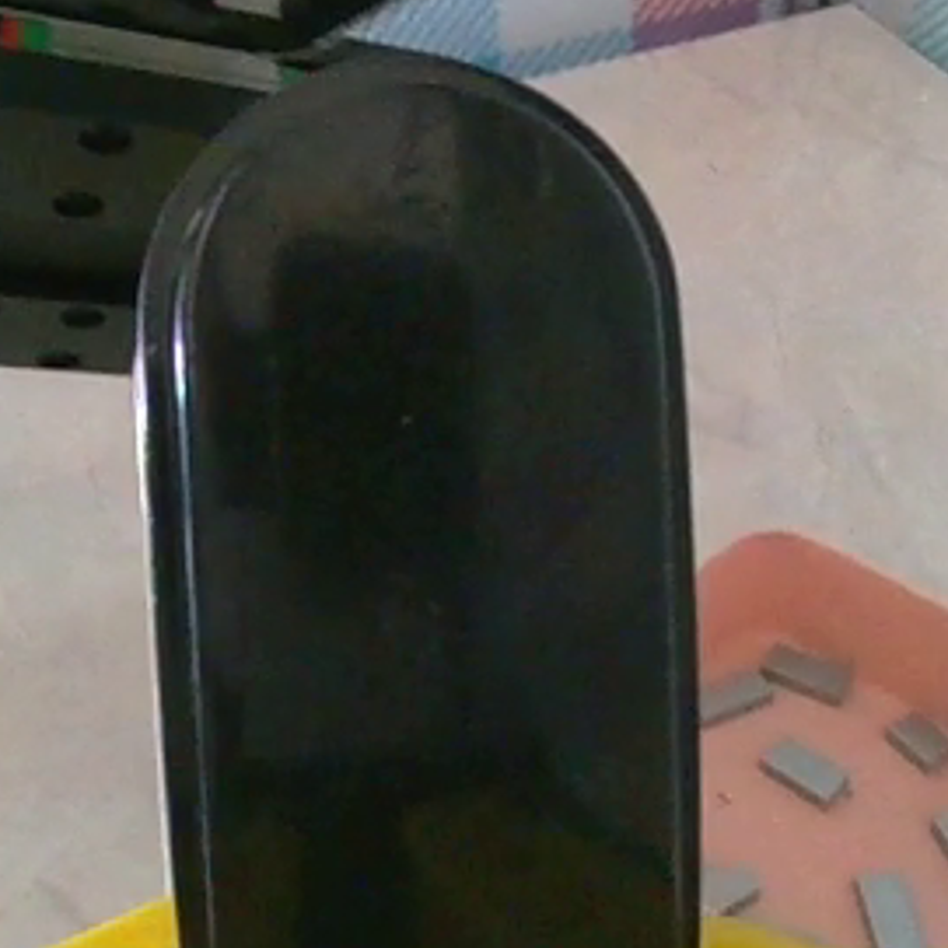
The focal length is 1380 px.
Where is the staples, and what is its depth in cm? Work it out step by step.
Location: (802, 774)
Endpoints: (769, 746), (841, 796)
Apparent span = √((841 − 769)² + (796 − 746)²) = 88 px
Real span ≈ 2.6 cm
Distance from the camera = focal length × real span / apparent span = 1380 × 2.6 / 88 = 40.8 cm
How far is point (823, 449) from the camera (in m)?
0.538
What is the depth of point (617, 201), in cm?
7.0
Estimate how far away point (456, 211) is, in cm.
7.0
